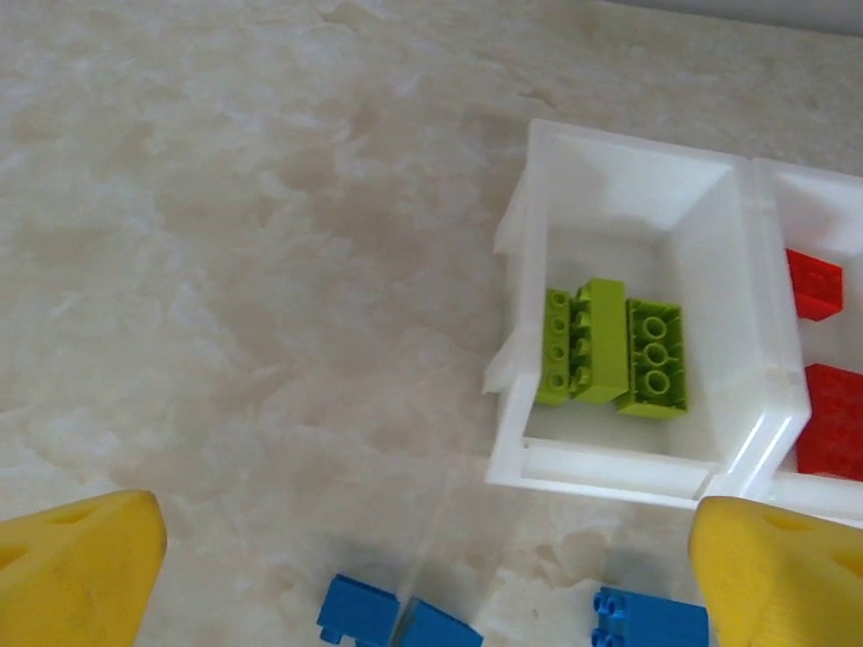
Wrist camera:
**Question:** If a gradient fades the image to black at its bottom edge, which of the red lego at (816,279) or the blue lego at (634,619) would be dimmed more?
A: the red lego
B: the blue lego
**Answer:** B

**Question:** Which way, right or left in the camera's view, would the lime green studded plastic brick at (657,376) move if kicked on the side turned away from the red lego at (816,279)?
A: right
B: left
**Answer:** A

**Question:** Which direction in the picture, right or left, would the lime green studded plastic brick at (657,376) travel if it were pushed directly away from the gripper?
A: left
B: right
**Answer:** B

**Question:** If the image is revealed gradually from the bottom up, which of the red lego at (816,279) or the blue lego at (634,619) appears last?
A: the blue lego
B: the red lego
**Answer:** B

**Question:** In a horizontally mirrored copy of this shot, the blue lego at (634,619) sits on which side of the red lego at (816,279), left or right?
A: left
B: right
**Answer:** B

